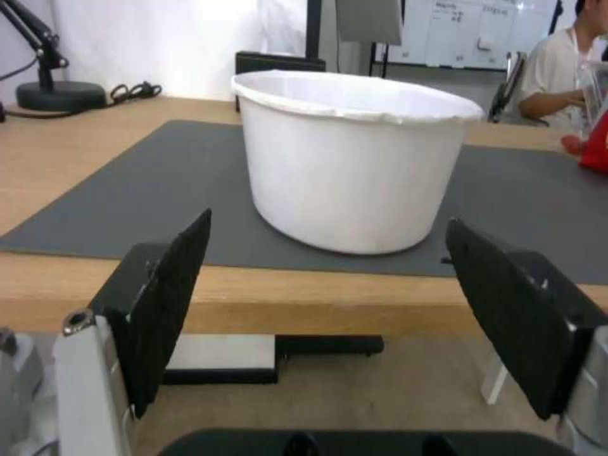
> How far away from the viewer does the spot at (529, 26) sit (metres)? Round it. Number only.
2.73
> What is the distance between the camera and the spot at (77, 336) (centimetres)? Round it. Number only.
7
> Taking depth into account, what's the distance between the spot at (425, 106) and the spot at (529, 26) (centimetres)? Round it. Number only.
330
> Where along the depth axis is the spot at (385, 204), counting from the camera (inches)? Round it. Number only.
10
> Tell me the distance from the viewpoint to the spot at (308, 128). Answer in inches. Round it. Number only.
9
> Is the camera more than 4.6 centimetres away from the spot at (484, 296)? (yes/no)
Yes
